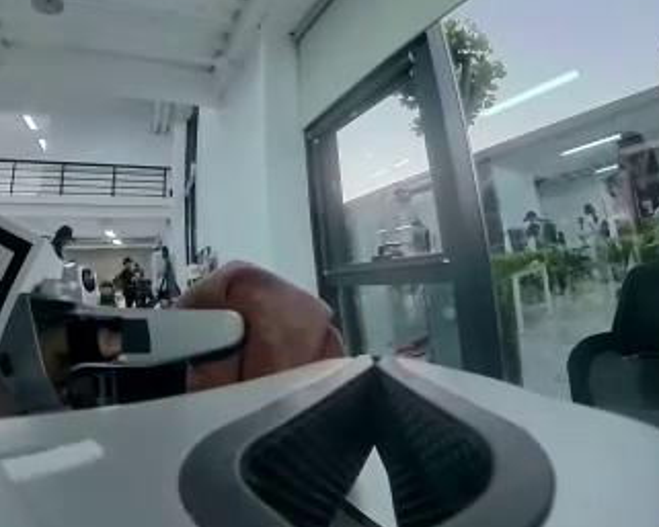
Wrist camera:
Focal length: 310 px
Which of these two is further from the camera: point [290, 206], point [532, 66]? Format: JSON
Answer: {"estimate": "point [290, 206]"}
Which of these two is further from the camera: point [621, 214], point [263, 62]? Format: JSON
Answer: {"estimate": "point [263, 62]"}
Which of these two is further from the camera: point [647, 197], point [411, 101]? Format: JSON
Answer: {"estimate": "point [411, 101]"}
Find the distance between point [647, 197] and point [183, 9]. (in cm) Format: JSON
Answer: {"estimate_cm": 277.6}
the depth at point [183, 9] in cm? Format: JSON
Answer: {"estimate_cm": 170.2}
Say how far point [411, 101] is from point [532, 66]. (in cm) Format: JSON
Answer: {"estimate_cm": 51.6}
